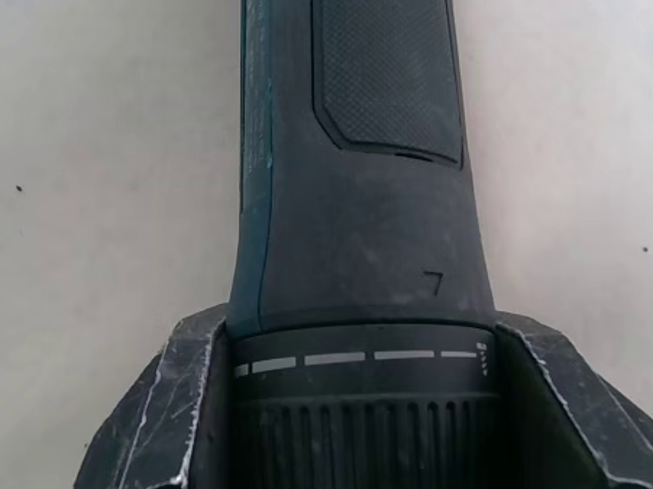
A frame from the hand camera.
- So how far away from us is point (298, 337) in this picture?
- Point (298, 337) appears at a camera distance of 2.8 in.
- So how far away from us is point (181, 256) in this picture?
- Point (181, 256) appears at a camera distance of 4.2 in.
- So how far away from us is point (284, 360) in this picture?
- Point (284, 360) appears at a camera distance of 2.8 in.
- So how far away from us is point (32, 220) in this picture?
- Point (32, 220) appears at a camera distance of 4.3 in.
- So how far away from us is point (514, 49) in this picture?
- Point (514, 49) appears at a camera distance of 4.7 in.
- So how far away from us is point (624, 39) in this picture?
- Point (624, 39) appears at a camera distance of 4.8 in.
